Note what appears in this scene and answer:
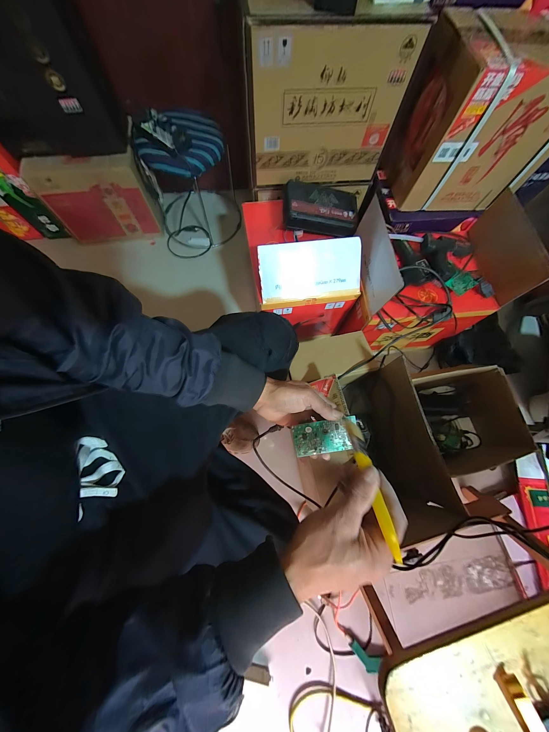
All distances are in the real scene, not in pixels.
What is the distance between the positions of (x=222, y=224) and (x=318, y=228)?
0.582 m

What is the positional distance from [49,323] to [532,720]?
22.04 inches

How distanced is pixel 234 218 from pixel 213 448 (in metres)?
1.068

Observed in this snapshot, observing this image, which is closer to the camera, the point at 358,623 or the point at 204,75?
the point at 358,623

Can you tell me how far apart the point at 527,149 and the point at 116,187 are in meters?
1.175

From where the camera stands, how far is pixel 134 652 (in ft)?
0.660

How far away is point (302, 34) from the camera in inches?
18.30

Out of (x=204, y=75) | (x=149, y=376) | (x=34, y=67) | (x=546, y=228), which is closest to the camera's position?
(x=149, y=376)

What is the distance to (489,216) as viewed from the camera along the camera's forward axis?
70.1cm

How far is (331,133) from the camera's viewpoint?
627 mm

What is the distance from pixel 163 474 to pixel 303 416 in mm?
236

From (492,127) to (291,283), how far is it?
1.750 ft

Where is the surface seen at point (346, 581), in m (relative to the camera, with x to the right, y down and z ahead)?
(0.065, 0.195, 0.217)

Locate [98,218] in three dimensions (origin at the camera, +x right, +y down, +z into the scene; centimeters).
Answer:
(-66.8, -56.1, 91.0)

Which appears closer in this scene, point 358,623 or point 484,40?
point 484,40

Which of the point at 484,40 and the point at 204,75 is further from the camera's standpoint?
the point at 204,75

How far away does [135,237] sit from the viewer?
99.3 cm

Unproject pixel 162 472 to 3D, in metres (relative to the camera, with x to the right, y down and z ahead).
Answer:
(-0.170, 0.161, 0.363)

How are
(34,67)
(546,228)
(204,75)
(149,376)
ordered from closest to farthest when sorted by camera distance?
(149,376), (34,67), (204,75), (546,228)

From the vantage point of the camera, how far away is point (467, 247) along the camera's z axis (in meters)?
0.698

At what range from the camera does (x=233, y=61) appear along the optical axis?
68.4cm

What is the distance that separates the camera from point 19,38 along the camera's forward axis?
0.542 meters

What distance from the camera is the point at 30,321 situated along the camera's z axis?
19.9 cm
